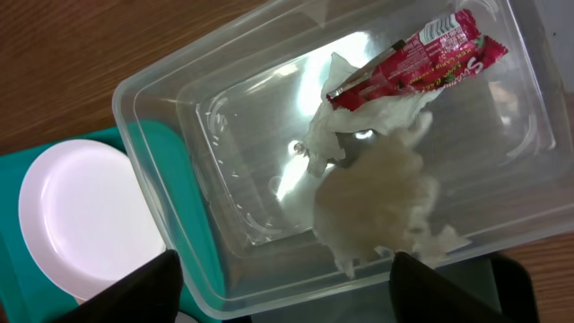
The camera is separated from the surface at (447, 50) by 226 millimetres.
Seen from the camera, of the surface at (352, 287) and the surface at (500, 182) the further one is the surface at (500, 182).
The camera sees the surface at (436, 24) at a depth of 229 millimetres.
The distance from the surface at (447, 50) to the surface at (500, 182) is 128 millimetres.
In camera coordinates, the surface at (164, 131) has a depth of 276 millimetres.
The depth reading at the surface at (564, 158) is 238 millimetres.
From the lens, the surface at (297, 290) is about 203 millimetres away.
